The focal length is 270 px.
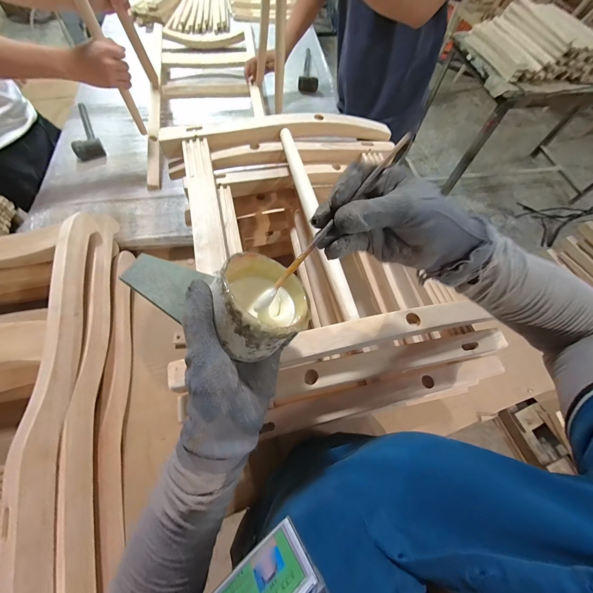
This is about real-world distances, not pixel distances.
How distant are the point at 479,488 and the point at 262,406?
0.17 m

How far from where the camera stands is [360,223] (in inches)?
8.12

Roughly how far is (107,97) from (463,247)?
140.6 cm

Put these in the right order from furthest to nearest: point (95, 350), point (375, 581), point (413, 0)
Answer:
1. point (413, 0)
2. point (95, 350)
3. point (375, 581)

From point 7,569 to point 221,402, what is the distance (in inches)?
18.63

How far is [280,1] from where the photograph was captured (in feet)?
2.02

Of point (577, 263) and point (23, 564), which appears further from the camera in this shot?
point (577, 263)

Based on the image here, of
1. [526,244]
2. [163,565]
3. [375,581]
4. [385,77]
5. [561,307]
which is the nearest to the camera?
[375,581]

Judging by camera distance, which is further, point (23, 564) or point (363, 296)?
point (363, 296)

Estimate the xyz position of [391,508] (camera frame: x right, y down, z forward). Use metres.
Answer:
(0.077, 0.172, 0.221)

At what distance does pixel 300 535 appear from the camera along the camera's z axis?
0.724ft

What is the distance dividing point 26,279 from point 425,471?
987mm

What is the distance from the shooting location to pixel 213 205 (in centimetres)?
42.9

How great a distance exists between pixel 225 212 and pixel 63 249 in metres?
0.34

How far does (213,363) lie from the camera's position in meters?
0.20

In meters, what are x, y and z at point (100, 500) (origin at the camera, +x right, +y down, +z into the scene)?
(-0.357, 0.373, 0.496)

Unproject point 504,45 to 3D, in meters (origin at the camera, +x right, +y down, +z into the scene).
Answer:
(0.983, -1.188, 1.284)

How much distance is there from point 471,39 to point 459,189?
3.041ft

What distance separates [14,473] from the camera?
394 millimetres

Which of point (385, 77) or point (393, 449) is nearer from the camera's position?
point (393, 449)

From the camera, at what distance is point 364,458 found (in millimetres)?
276

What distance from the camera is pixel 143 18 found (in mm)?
1374

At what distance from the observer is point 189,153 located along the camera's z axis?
477 millimetres
